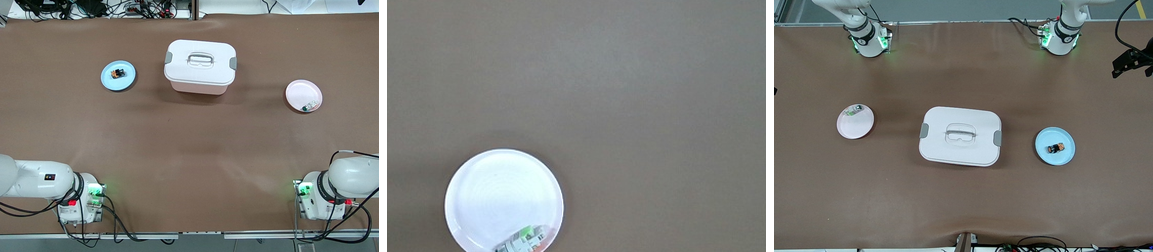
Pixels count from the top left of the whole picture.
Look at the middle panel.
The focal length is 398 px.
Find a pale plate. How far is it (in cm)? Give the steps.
Position in the image: (490, 185)
Edge pixels: (444, 207), (563, 207)
Span in pixels = 563 - 444 = 119 px
Actual span ≈ 18.5 cm
Depth = focal length × actual span / span in pixels = 398 × 18.5 / 119 = 61.9 cm
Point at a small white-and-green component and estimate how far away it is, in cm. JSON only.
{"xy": [523, 244], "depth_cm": 60.0}
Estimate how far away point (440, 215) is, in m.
0.63
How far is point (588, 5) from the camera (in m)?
0.60
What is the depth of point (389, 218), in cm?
63.6
